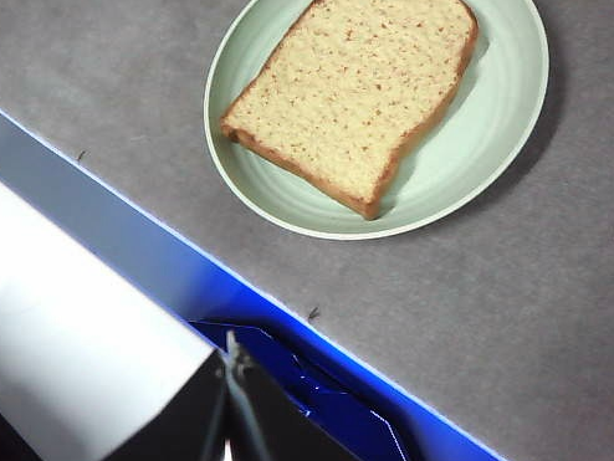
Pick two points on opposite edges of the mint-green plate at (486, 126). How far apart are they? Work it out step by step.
Real size ≈ 19.5 cm
Edges: (205, 98), (542, 98)
Size in pixels = 542 − 205 = 337 px
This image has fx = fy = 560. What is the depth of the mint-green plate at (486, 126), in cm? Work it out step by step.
Depth = focal length × real size ÷ size in pixels = 560 × 19.5 ÷ 337 = 32.4 cm
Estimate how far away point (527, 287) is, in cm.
29.5
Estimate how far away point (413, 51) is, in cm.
33.0
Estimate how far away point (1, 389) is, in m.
0.393
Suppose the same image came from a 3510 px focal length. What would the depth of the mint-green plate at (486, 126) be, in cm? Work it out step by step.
Depth = focal length × real size ÷ size in pixels = 3510 × 19.5 ÷ 337 = 203.1 cm
